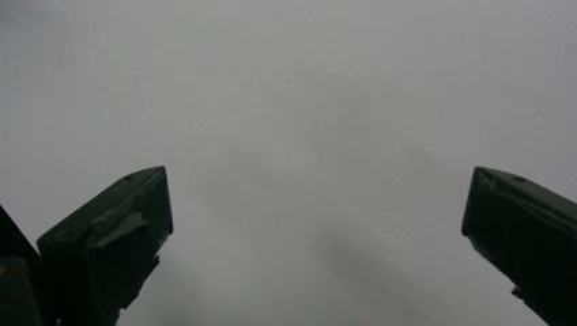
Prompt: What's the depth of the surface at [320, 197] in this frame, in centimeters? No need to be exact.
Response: 17 cm from the camera.

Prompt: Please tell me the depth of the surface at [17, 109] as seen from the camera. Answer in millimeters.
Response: About 213 mm.

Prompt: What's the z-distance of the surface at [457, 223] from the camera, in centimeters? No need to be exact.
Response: 16 cm from the camera.

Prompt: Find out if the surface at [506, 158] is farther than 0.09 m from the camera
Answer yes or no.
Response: Yes.

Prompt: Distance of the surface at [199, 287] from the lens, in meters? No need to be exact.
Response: The camera is 0.15 m from the surface at [199, 287].

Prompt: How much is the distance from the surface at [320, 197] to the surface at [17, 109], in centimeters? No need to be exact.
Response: Around 23 cm.

